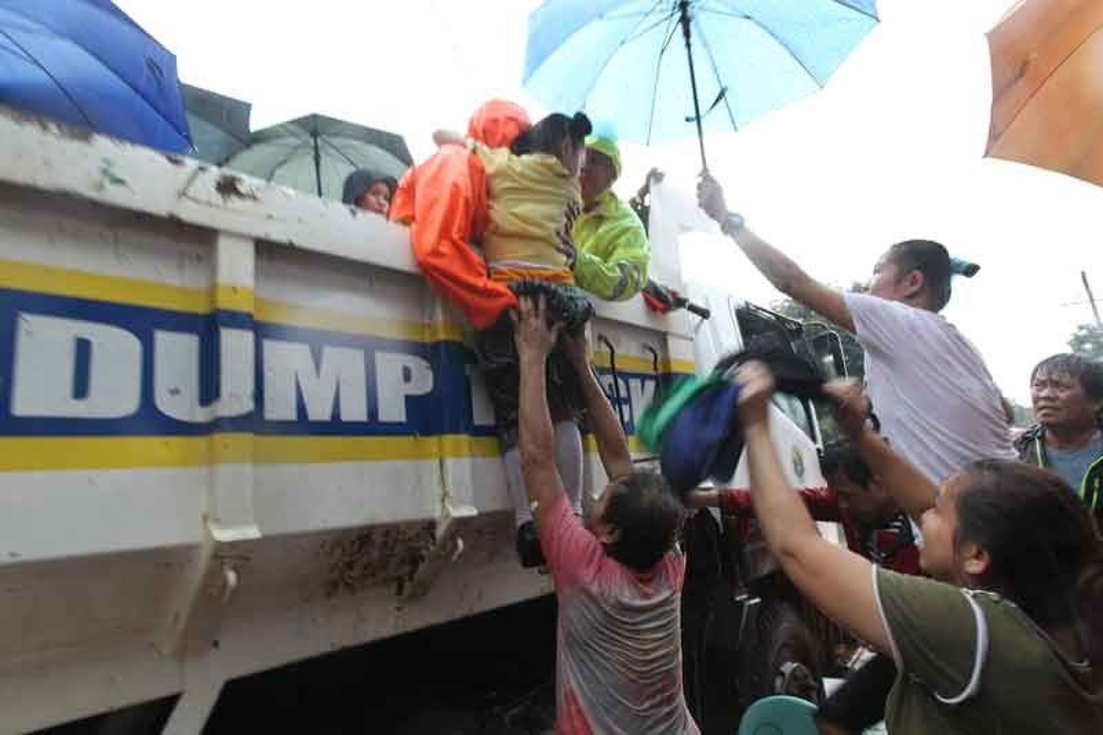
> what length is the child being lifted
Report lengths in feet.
4.0 feet.
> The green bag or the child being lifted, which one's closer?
The green bag.
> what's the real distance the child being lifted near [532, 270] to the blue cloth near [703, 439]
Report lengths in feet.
2.8 feet.
